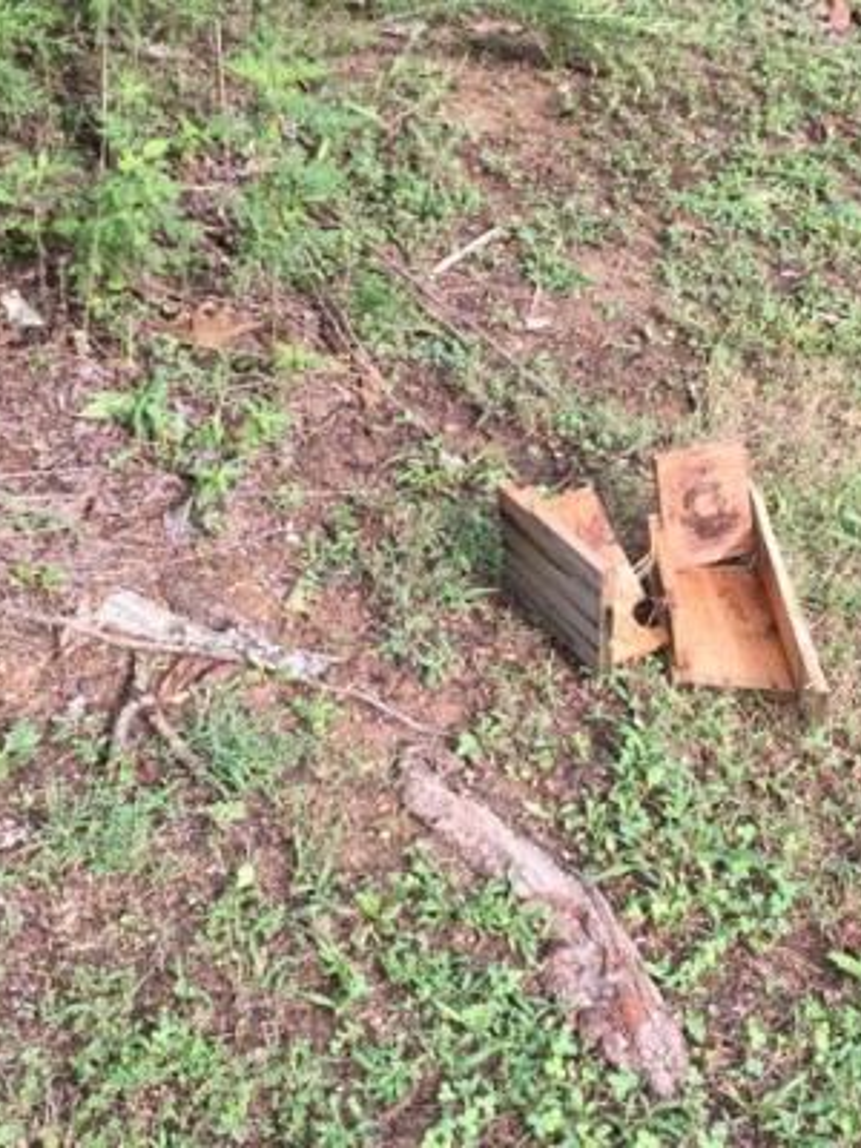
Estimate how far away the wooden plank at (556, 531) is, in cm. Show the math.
Opposite edges: (506, 482), (600, 574)
Physical size ≈ 26.7 cm
Apparent size = sqrt((600 - 506)^2 + (574 - 482)^2) = 132 px
Focal length ≈ 1410 px
Depth = focal length * physical size / apparent size = 1410 * 26.7 / 132 = 285.2 cm
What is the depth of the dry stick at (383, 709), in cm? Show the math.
Opposite edges: (316, 681), (444, 736)
Physical size ≈ 28.4 cm
Apparent size = sqrt((444 - 316)^2 + (736 - 681)^2) = 139 px
Depth = focal length * physical size / apparent size = 1410 * 28.4 / 139 = 288.1 cm
